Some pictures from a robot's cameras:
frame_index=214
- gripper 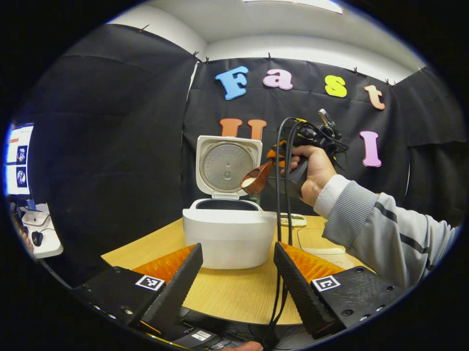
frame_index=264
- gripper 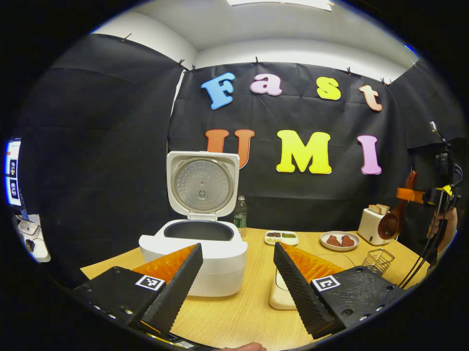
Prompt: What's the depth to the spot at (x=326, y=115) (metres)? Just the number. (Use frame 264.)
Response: 0.792

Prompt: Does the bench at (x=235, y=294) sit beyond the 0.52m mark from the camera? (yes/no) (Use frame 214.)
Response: No.

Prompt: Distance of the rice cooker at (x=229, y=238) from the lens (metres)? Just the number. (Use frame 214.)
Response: 0.301

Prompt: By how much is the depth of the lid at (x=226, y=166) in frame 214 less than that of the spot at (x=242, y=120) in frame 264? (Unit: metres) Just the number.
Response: 0.365

